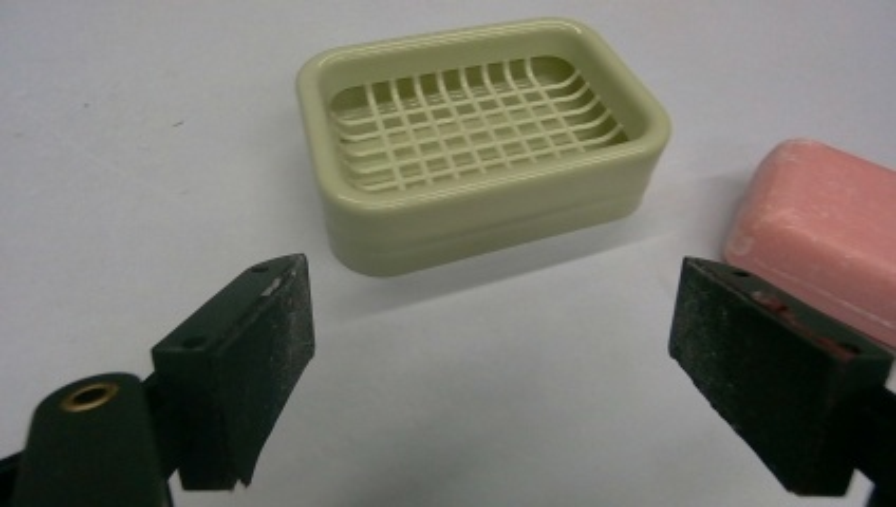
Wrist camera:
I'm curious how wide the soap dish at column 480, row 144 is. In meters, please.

around 0.120 m

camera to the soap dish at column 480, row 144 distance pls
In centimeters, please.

around 16.9 cm

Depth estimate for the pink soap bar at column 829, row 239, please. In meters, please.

around 0.137 m

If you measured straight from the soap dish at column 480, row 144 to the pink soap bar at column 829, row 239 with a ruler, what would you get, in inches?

around 4.5 in

